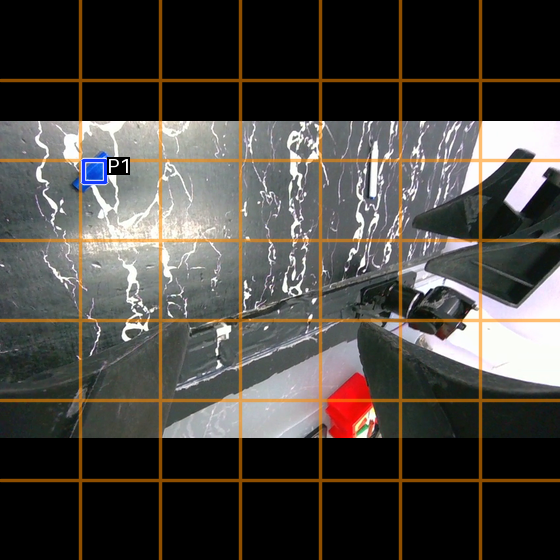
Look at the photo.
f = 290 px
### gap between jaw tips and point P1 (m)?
It measures 0.181 m.

